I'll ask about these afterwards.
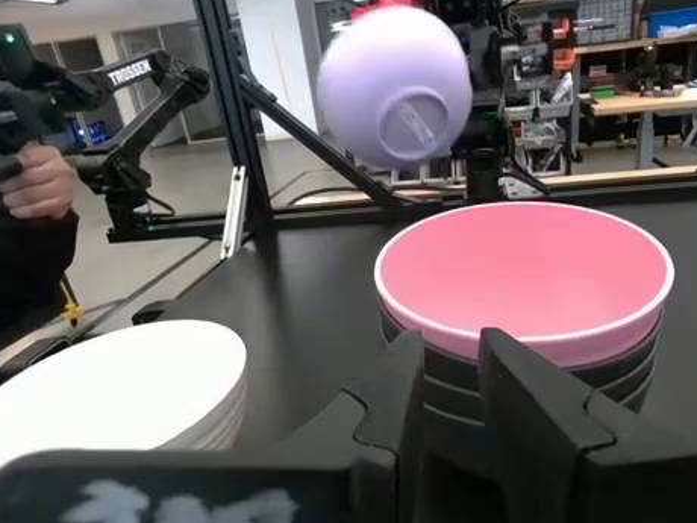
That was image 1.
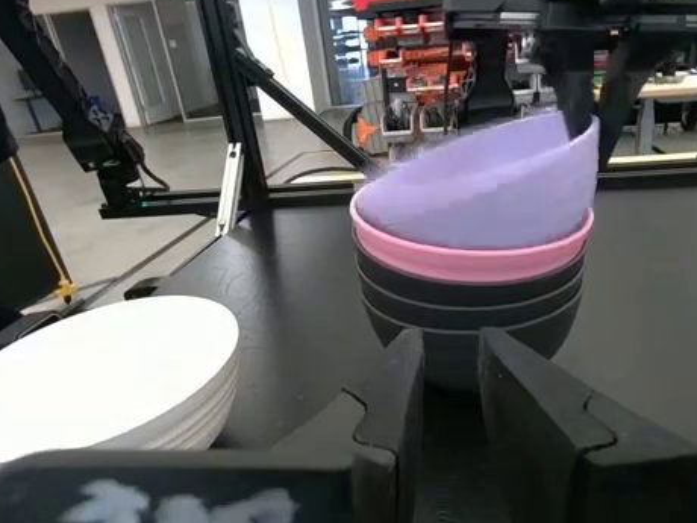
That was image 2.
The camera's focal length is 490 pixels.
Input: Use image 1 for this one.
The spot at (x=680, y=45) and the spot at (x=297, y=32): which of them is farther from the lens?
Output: the spot at (x=297, y=32)
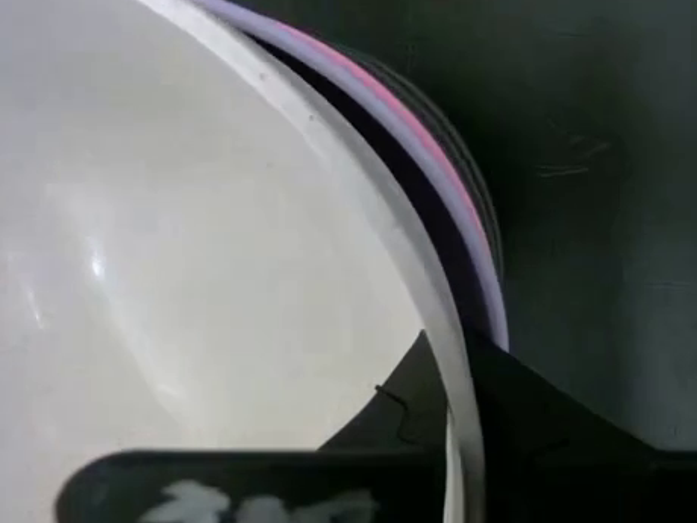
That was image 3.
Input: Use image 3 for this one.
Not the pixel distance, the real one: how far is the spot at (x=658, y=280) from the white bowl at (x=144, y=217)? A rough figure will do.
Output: 0.2 m
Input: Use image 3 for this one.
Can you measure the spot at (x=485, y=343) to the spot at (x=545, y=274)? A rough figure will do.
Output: 0.1 m
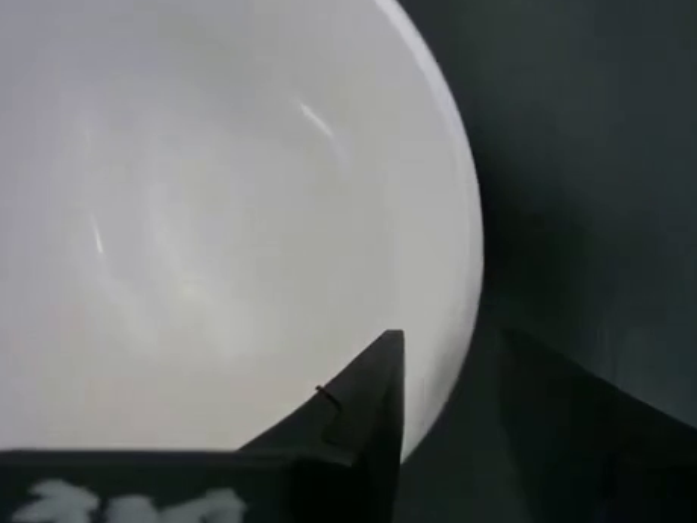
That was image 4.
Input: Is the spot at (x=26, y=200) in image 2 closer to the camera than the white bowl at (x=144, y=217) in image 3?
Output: no
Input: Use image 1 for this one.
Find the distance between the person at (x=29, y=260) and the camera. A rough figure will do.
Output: 0.6 m
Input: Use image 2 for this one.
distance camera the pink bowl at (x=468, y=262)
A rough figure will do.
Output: 0.2 m
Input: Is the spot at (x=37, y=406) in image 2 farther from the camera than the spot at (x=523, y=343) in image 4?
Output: yes
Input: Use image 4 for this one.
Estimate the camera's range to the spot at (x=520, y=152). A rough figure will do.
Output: 0.2 m
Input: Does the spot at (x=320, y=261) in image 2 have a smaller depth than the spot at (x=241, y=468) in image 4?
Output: no
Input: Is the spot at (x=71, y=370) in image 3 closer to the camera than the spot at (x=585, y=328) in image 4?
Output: yes
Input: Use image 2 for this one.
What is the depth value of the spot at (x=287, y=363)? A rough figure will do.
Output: 0.4 m
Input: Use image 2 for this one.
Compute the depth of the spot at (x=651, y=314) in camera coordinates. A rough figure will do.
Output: 0.4 m
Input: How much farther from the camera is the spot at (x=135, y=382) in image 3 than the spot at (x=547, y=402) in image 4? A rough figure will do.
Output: 0.1 m
